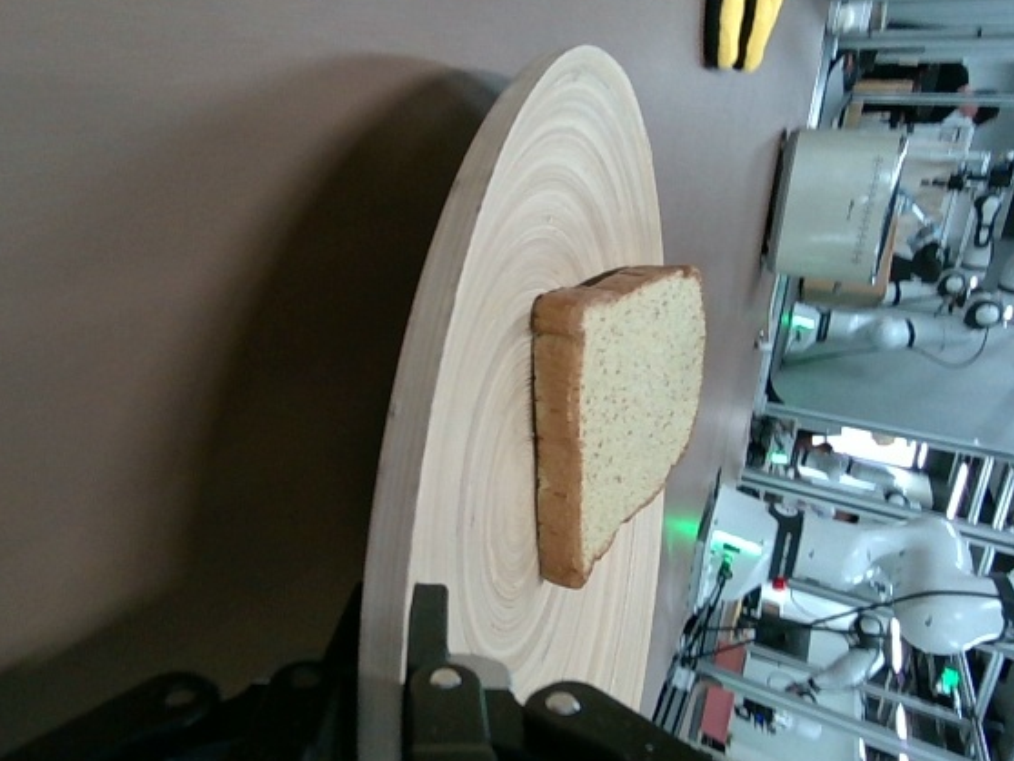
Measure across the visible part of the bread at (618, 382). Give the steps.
Physical span ≈ 9.9 cm
Endpoints: (618, 271), (618, 525)
Apparent span = 525 - 271 = 254 px
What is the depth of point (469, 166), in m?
0.149
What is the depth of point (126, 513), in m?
0.134
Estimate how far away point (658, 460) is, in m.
0.303
